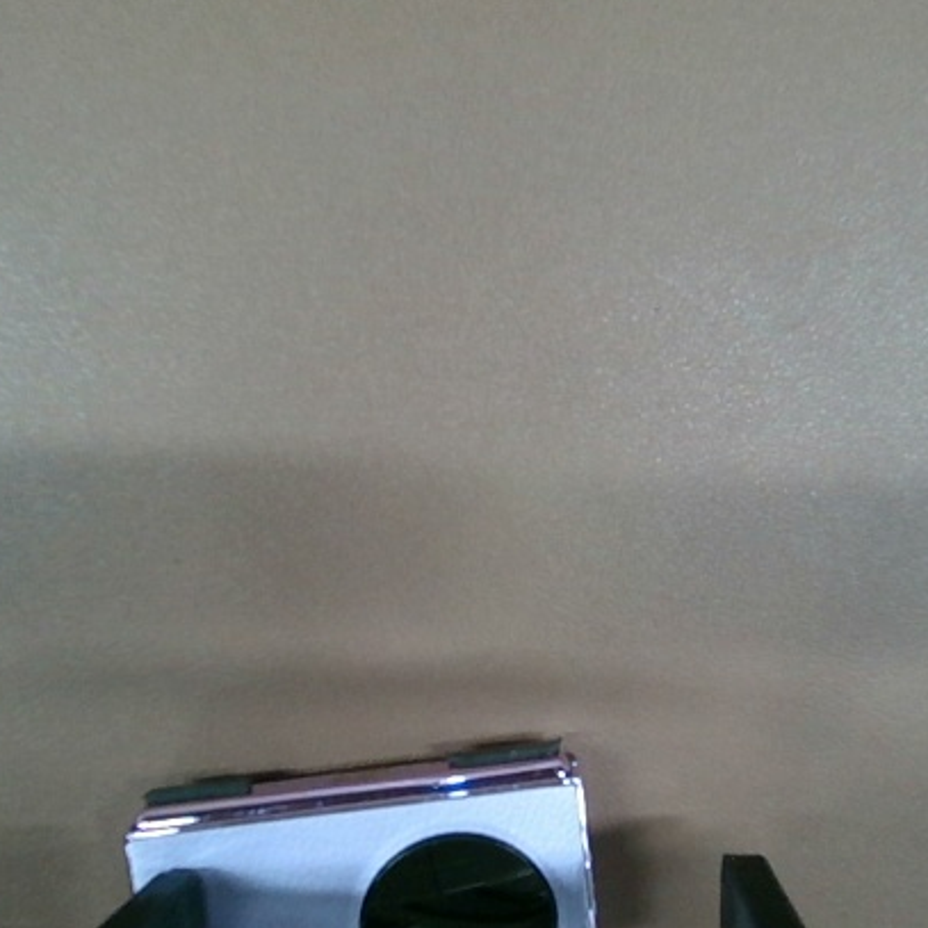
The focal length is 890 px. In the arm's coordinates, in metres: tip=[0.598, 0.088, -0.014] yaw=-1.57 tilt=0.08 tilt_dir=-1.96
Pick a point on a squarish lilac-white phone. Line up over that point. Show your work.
Squarish lilac-white phone: at (388, 908)
Spot straight below the gripper: (464, 875)
Offset right in the picture ≈ -0.012 m
Offset up in the picture ≈ 0.005 m, after correcting for the viewing angle (in raw pixels, the point is below the landing spot)
Picture right, in the arm's axes = (cos(yaw), sin(yaw)) = (cos(-1.57), sin(-1.57)) = (0.001, -1.000)
Picture up, in the arm's axes = (-sin(yaw), cos(yaw)) = (1.000, 0.001)
Move = offset right · picture right + offset up · picture up = -0.012 · (0.001, -1.000) + 0.005 · (1.000, 0.001) = (0.005, 0.012) m
New position = tip + move = (0.598, 0.088) + (0.005, 0.012) = (0.603, 0.100) m
Length of the move = √(0.005² + 0.012²) = 0.013 m
Lined up before the move (within 0.02 m)? 0.013 < 0.02, so yes
